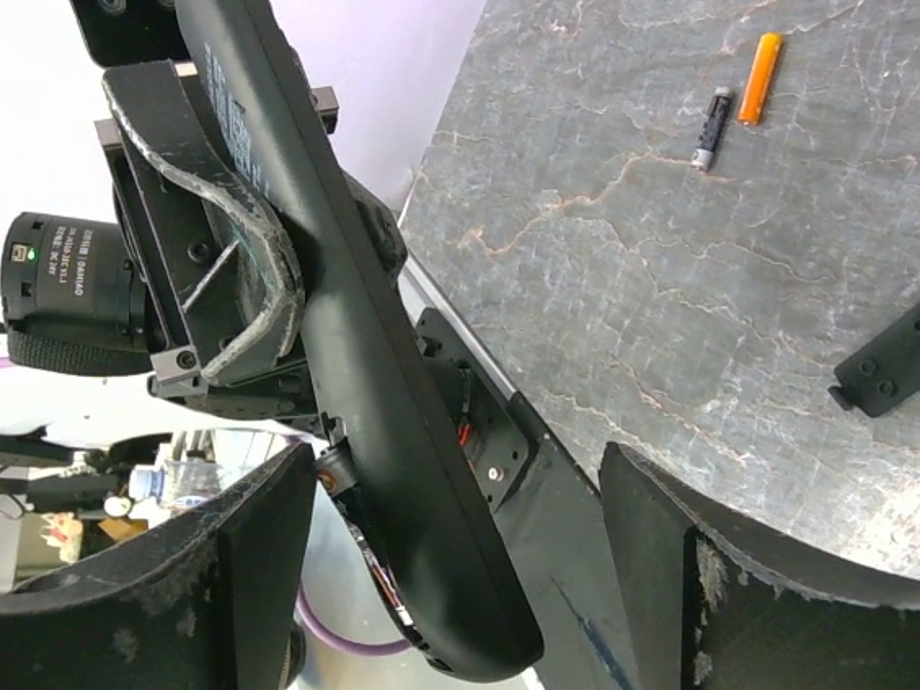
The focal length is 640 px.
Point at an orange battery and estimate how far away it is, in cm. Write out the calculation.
Pixel: (770, 43)
Opposite edges: (746, 124), (773, 34)
Size in the image = sqrt((773 - 746)^2 + (124 - 34)^2) = 94 px
Actual size: about 4.5 cm
Depth = focal length * actual size / size in the image = 640 * 4.5 / 94 = 30.6 cm
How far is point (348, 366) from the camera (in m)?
0.128
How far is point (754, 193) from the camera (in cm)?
32.0
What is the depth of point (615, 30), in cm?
42.0
